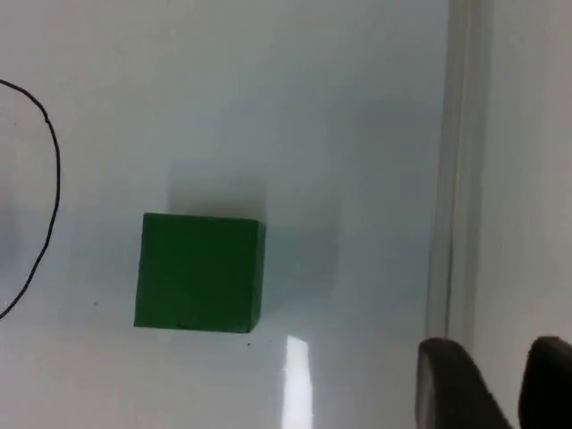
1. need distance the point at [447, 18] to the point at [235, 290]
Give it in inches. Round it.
7 in or so.
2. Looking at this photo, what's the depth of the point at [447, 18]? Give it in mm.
That's 289 mm.
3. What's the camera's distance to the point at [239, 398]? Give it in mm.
I'd say 276 mm.
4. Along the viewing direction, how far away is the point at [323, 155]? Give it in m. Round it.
About 0.29 m.
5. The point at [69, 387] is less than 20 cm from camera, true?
No.
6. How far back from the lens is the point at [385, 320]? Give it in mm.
It's about 275 mm away.
